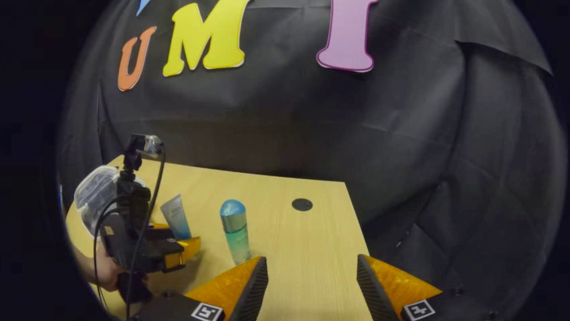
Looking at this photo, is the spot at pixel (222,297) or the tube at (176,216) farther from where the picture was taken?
tube at (176,216)
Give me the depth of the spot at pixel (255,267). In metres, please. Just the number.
0.127
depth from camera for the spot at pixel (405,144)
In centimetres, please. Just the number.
68.4
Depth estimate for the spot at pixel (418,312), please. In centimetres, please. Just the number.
5.3
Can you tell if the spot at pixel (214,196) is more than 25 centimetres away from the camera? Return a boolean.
true
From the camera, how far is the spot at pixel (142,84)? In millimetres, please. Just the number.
685
